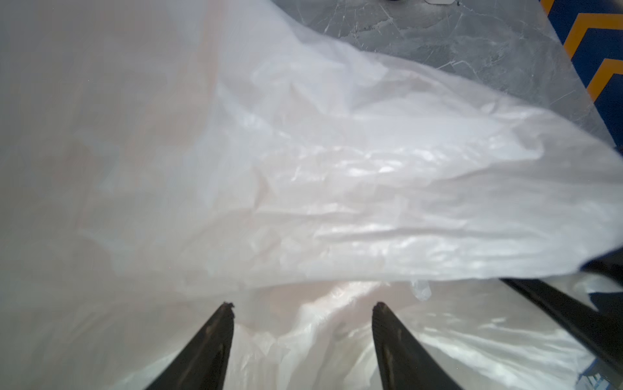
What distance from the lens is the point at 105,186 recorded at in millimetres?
176

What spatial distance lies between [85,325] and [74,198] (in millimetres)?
91

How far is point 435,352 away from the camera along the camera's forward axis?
8.07 inches

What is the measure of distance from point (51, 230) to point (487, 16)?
1.779ft

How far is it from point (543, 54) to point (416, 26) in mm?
223

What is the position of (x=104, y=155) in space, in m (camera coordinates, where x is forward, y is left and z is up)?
(0.179, 0.164, 0.027)

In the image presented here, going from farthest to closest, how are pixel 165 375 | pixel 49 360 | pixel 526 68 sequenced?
1. pixel 526 68
2. pixel 49 360
3. pixel 165 375

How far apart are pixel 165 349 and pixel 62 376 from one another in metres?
0.068

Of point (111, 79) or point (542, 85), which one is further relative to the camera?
point (542, 85)

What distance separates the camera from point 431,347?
0.673ft

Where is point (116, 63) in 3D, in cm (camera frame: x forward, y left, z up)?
(19.0, 16.4, 10.4)

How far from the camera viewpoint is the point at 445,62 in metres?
0.279

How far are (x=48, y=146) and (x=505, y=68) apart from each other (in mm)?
517

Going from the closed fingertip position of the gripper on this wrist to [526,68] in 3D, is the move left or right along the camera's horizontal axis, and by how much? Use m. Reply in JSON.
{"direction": "right", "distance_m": 0.323}

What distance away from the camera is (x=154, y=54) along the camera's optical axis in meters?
0.197

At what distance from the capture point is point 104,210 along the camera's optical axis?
0.571 ft

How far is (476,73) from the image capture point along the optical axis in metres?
0.290

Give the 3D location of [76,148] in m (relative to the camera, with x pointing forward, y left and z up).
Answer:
(0.176, 0.184, 0.032)

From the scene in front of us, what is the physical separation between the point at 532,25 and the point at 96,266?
0.606 m

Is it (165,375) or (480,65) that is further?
(480,65)

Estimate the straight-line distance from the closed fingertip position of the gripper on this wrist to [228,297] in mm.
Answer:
117

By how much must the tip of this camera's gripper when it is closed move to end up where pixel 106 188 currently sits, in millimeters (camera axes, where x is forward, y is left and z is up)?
(82, 158, 53)

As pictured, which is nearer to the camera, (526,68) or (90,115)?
(90,115)

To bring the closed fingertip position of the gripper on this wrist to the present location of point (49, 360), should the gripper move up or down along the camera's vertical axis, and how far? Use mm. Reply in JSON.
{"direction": "down", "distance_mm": 63}

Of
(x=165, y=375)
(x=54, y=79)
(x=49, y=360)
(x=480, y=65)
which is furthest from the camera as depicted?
(x=480, y=65)

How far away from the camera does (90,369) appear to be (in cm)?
15.9

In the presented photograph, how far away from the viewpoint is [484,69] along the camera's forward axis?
0.966 feet
